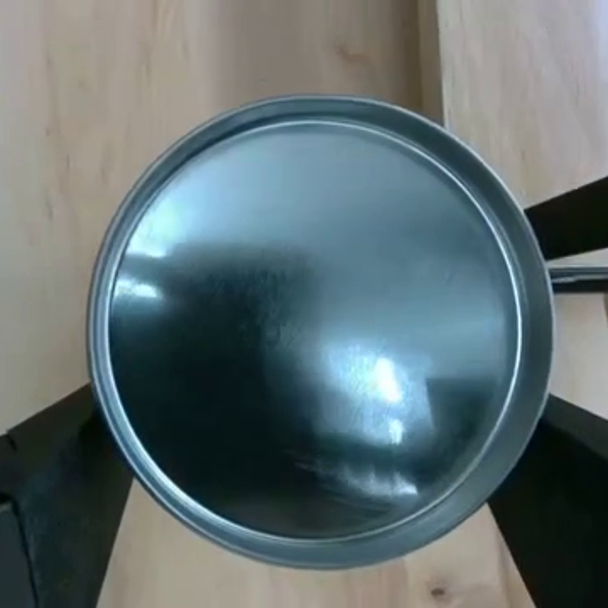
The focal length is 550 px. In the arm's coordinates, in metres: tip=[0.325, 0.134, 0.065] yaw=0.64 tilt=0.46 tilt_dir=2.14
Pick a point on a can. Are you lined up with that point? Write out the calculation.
Can: at (321, 325)
Going straight down, the gripper lands at: (315, 395)
Error right in the image ~ -0.002 m
Error up in the image ~ 0.013 m
Image right, in the arm's axes = (cos(yaw), sin(yaw)) = (cos(0.64), sin(0.64)) = (0.802, 0.597)
Image up, in the arm's axes = (-sin(yaw), cos(yaw)) = (-0.597, 0.802)
Move = error right * image right + error up * image up = -0.002 * (0.802, 0.597) + 0.013 * (-0.597, 0.802) = (-0.009, 0.009) m
Target = tip + move = (0.325, 0.134) + (-0.009, 0.009) = (0.316, 0.143) m
Length of the move = sqrt((-0.009)**2 + 0.009**2) = 0.013 m
Lined up (within 0.02 m)? 0.013 < 0.02, so yes
